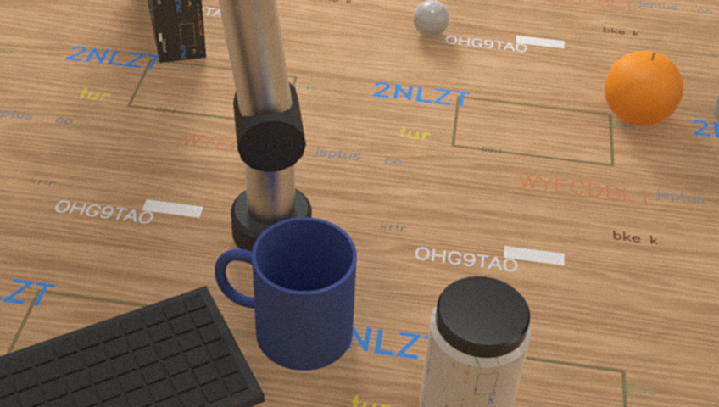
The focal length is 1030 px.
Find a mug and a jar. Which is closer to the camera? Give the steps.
Mug: at (297, 315), depth ≈ 81.8 cm
Jar: at (476, 345), depth ≈ 73.6 cm
Comparison: 73.6 < 81.8
Closer to the camera: jar
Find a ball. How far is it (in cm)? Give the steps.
Location: (431, 18)
Edges: (418, 6), (443, 31)
Size in the image = √((443 - 418)² + (31 - 6)²) = 35 px
Real size ≈ 4.1 cm
Depth = focal length · real size / size in the image = 1030 · 4.1 / 35 = 120.7 cm
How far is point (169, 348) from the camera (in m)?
0.859
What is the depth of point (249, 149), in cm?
86.2
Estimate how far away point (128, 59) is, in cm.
116.8
